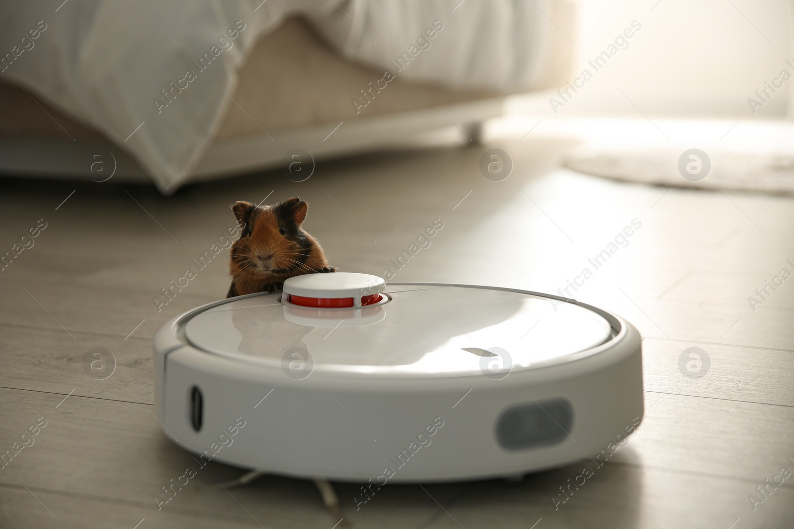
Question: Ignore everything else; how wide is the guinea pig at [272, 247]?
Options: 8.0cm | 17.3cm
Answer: 8.0cm

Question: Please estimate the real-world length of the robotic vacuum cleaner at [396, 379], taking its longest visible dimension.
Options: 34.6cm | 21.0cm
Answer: 34.6cm

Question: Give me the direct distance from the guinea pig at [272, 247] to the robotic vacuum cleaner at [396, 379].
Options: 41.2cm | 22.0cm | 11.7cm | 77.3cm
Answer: 22.0cm

